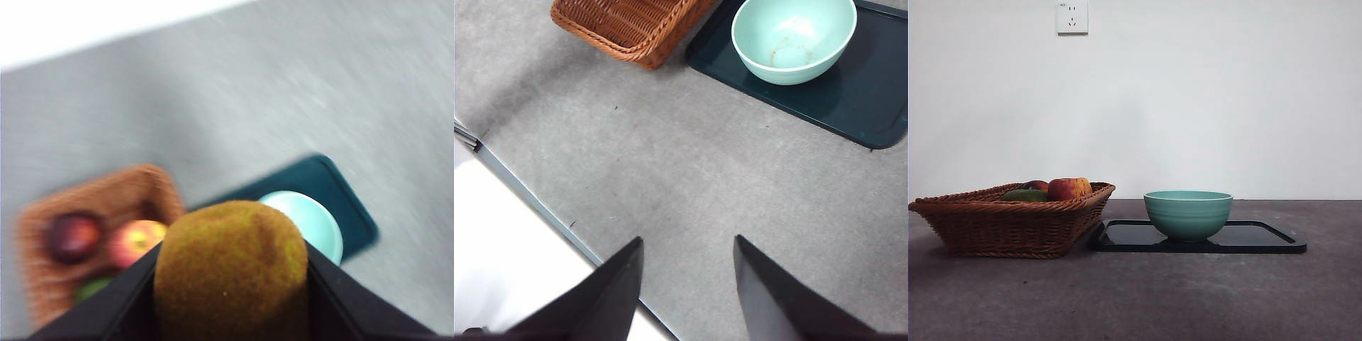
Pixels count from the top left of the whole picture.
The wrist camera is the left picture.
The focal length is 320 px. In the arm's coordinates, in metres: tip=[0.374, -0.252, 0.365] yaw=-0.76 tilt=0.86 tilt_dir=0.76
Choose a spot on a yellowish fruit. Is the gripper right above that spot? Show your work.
Yellowish fruit: pixel (227, 241)
Where the gripper would land: (234, 248)
Error right in the picture ≈ -0.004 m
Error up in the picture ≈ -0.007 m, ignoring height (the point only appears above the landing spot because of the viewpoint)
Picture right, in the arm's axes = (cos(yaw), sin(yaw)) = (cos(-0.76), sin(-0.76)) = (0.725, -0.689)
Picture up, in the arm's axes = (-sin(yaw), cos(yaw)) = (0.689, 0.725)
Move = error right · picture right + error up · picture up = -0.004 · (0.725, -0.689) + (-0.007) · (0.689, 0.725) = (-0.008, -0.002) m
Target = tip + move = (0.374, -0.252) + (-0.008, -0.002) = (0.366, -0.254) m
Length of the move = √((-0.008)² + (-0.002)²) = 0.008 m
Lined up (within 0.02 m)? 0.008 < 0.02, so yes
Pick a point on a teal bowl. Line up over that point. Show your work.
Teal bowl: pixel (313, 220)
Where the gripper would land: (234, 248)
Error right in the picture ≈ 0.130 m
Error up in the picture ≈ 0.123 m
Picture right, in the arm's axes = (cos(yaw), sin(yaw)) = (cos(-0.76), sin(-0.76)) = (0.725, -0.689)
Picture up, in the arm's axes = (-sin(yaw), cos(yaw)) = (0.689, 0.725)
Move = error right · picture right + error up · picture up = 0.130 · (0.725, -0.689) + 0.123 · (0.689, 0.725) = (0.179, 0.000) m
Target = tip + move = (0.374, -0.252) + (0.179, 0.000) = (0.553, -0.252) m
Length of the move = √(0.179² + 0.000²) = 0.179 m
Lined up to begin with (within 0.02 m)? 0.179 ≥ 0.02, so no
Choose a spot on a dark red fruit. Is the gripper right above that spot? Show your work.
Dark red fruit: pixel (73, 237)
Where the gripper would land: (234, 248)
Error right in the picture ≈ -0.174 m
Error up in the picture ≈ 0.083 m
Picture right, in the arm's axes = (cos(yaw), sin(yaw)) = (cos(-0.76), sin(-0.76)) = (0.725, -0.689)
Picture up, in the arm's axes = (-sin(yaw), cos(yaw)) = (0.689, 0.725)
Move = error right · picture right + error up · picture up = -0.174 · (0.725, -0.689) + 0.083 · (0.689, 0.725) = (-0.069, 0.180) m
Target = tip + move = (0.374, -0.252) + (-0.069, 0.180) = (0.305, -0.072) m
Length of the move = √((-0.069)² + 0.180²) = 0.193 m
Lined up (within 0.02 m)? 0.193 ≥ 0.02, so no
